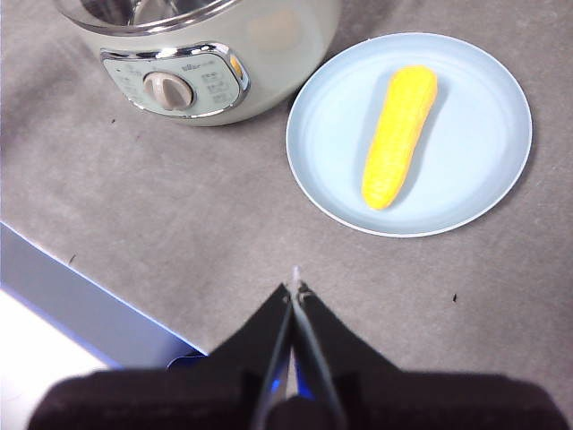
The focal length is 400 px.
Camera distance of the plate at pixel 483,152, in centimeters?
34.5 centimeters
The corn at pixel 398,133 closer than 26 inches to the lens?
yes
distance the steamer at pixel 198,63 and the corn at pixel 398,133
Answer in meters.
0.168 meters
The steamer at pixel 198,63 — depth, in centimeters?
31.3 centimeters
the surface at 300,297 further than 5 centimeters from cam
yes
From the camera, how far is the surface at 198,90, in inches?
13.2 inches
